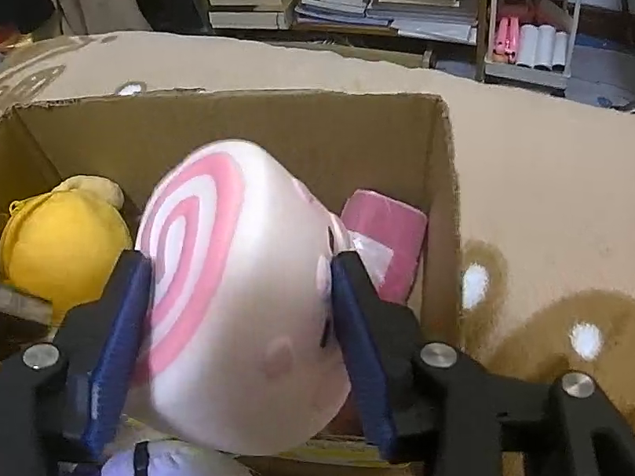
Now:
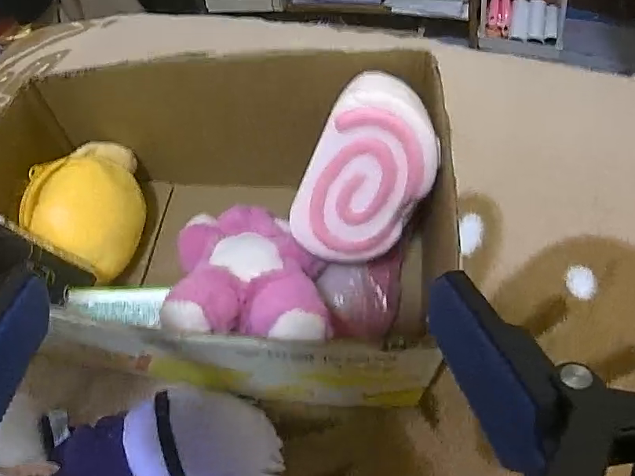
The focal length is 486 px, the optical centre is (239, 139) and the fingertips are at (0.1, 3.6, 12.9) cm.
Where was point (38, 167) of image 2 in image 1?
[19, 202]
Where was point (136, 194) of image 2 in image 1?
[122, 231]
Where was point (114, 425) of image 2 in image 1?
[91, 474]
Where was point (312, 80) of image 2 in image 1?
[311, 120]
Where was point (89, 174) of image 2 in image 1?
[71, 211]
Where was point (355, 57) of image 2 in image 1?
[358, 100]
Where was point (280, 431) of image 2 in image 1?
out of view
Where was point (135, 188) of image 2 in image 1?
[120, 224]
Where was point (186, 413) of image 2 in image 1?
[165, 468]
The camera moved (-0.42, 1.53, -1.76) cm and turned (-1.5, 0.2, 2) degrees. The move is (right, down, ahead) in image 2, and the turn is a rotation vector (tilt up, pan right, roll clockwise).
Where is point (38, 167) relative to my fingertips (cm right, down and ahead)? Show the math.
Same point in image 1: (19, 202)
Lens distortion: too large to triangulate
Estimated depth ≈ 27.5 cm
Right of the camera ≈ -12.1 cm
Down from the camera ≈ 1.7 cm
From the fingertips = (right, down, depth) − fingertips = (-12.1, 1.7, 27.5) − (0.1, 3.6, 12.9) = (-12.2, -1.9, 14.6) cm
If I closed now, would that point be between the fingertips? no
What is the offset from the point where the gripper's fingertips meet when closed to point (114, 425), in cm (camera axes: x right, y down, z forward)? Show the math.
Same point in image 1: (91, 474)
Lens distortion: too large to triangulate
Estimated depth ≈ 19.0 cm
Right of the camera ≈ -5.7 cm
Down from the camera ≈ 13.1 cm
From the fingertips = (right, down, depth) − fingertips = (-5.7, 13.1, 19.0) − (0.1, 3.6, 12.9) = (-5.8, 9.5, 6.1) cm
If I closed now, would that point be between the fingertips? no
